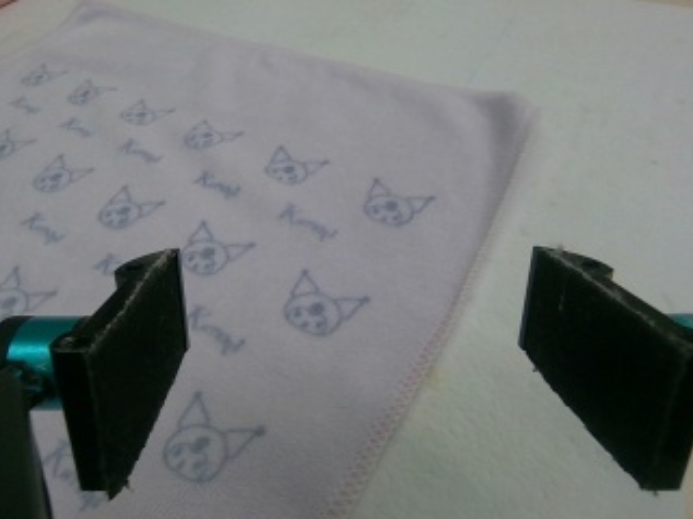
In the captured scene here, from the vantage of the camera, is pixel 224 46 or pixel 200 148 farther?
pixel 224 46

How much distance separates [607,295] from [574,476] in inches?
3.11

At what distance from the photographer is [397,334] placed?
16.5cm

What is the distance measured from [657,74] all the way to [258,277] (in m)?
0.239

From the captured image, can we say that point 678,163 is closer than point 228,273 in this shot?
No

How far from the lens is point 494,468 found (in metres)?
0.137

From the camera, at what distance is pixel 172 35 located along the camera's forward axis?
331 mm

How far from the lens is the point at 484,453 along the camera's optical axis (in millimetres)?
139

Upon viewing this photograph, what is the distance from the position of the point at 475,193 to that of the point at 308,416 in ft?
0.394

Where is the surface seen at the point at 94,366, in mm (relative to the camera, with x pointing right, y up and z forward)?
(-36, -15, 64)

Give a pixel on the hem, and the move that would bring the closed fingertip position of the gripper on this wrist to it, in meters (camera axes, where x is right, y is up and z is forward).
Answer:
[410,390], offset (0.021, -0.035, 0.039)

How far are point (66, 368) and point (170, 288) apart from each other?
3.4cm

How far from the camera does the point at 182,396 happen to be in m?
0.152

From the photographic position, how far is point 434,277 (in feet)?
0.592

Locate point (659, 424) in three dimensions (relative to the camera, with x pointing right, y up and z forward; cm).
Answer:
(4.4, -2.3, 7.0)

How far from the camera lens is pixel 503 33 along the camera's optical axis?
0.991 ft

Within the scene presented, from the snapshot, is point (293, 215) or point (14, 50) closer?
point (293, 215)

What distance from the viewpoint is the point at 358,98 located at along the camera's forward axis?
26.3 cm
